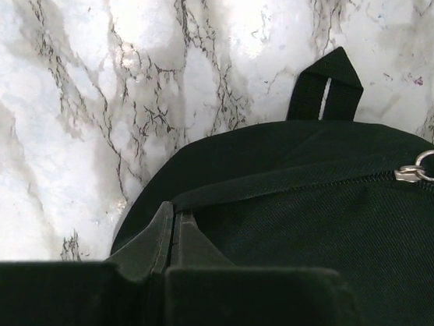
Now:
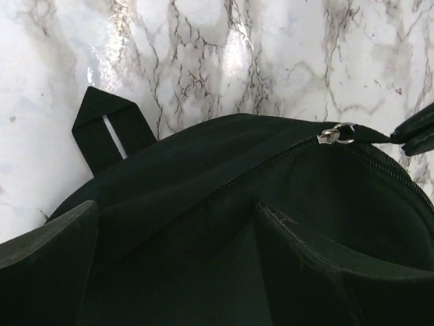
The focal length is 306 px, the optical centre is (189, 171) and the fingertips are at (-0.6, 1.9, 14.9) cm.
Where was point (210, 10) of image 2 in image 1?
[160, 29]
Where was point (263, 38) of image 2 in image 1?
[232, 50]
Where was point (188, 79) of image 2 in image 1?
[146, 117]
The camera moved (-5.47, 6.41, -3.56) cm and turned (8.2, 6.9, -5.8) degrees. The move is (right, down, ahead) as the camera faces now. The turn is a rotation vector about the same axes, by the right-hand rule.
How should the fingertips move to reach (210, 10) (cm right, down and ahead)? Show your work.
Match in image 1: (160, 29)
Lens distortion: small
With the camera's turn undone = (160, 29) rotated by (-8.2, -6.9, 5.8) degrees = (137, 74)
Parallax in x = 137 - 210 = -73 px
Pixels from centre = 137 - 189 = -52 px
Depth = (focal length * move right - pixels from centre * move ahead) / parallax = (306 * (-5.47) - (-52) * (-3.56)) / (-73) = (-1673.82 - 185.12) / (-73) = -1858.94 / (-73) = 25.5 cm
Right of the camera = (x - centre x) * depth / focal length = (210 - 189) * 25.5 / 306 = 1.8 cm
Down from the camera = (y - centre y) * depth / focal length = (10 - 171) * 25.5 / 306 = -13.4 cm
From the fingertips = (right, down, depth) - fingertips = (1.8, -13.4, 25.5) - (-0.6, 1.9, 14.9) = (2.4, -15.3, 10.6) cm
Is that point where the fingertips would close? no
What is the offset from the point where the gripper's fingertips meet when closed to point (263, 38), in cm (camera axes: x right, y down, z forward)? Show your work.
Match in image 1: (232, 50)
Lens distortion: small
With the camera's turn undone = (232, 50) rotated by (-8.2, -6.9, 5.8) degrees = (203, 102)
Parallax in y = 102 - 38 = 64 px
Pixels from centre = 102 - 171 = -69 px
Depth = (focal length * move down - pixels from centre * move ahead) / parallax = (306 * 6.41 - (-69) * (-3.56)) / 64 = (1961.46 - 245.64) / 64 = 1715.82 / 64 = 26.8 cm
Right of the camera: about 6.6 cm
Down from the camera: about -11.7 cm
From the fingertips = (right, down, depth) - fingertips = (6.6, -11.7, 26.8) - (-0.6, 1.9, 14.9) = (7.2, -13.6, 11.9) cm
Is that point where the fingertips would close? no
